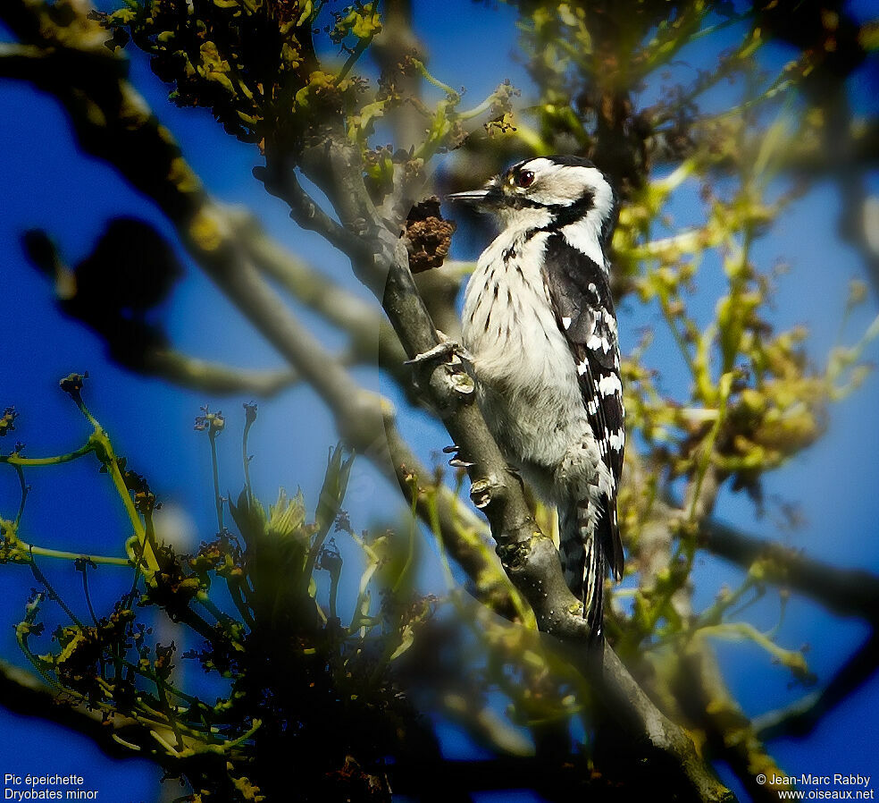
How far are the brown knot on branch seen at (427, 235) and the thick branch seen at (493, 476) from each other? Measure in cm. I'd say 6.9 cm.
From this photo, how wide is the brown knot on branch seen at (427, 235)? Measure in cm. 1.3 cm
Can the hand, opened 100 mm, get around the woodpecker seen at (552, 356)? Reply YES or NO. YES.
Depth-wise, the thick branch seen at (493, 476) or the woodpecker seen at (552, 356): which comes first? The thick branch is nearer.
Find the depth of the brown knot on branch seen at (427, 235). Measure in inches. It's about 14.3 in away.
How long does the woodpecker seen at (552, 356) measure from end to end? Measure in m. Somewhere around 0.151 m.
